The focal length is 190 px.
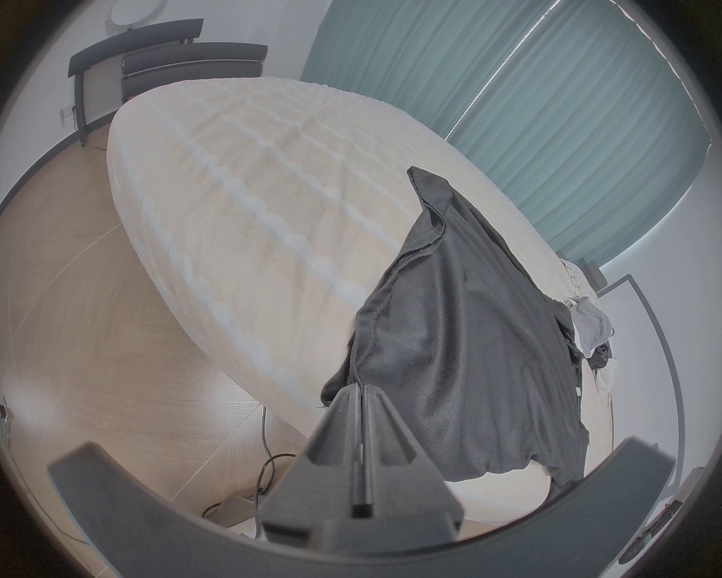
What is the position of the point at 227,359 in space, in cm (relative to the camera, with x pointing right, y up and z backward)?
(-10.1, -5.3, -12.5)

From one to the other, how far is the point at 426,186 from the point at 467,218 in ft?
0.29

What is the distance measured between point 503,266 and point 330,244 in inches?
11.44

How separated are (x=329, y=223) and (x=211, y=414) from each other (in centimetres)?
50.1

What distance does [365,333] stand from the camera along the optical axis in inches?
4.86

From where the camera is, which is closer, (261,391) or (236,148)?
(261,391)

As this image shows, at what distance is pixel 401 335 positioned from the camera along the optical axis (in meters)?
0.14

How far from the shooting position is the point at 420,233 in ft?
0.69

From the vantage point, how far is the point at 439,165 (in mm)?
454

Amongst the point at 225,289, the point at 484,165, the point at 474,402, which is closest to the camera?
the point at 225,289

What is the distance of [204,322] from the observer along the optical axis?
0.12m

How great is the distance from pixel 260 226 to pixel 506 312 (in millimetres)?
285

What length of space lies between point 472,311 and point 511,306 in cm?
9.7

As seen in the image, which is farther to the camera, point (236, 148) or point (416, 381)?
point (236, 148)

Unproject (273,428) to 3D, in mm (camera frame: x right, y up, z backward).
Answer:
(-203, -326, -375)

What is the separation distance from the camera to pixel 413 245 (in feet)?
0.62

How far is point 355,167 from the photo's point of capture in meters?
0.24

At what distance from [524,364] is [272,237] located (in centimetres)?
30.7

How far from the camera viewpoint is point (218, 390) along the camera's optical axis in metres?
0.37

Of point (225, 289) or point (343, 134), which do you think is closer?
point (225, 289)

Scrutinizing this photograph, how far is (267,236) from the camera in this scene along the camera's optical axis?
136 mm

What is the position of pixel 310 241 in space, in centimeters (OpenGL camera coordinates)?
(-4.0, 3.8, -14.9)

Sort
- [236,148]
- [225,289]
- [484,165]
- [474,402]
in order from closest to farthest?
1. [225,289]
2. [474,402]
3. [236,148]
4. [484,165]
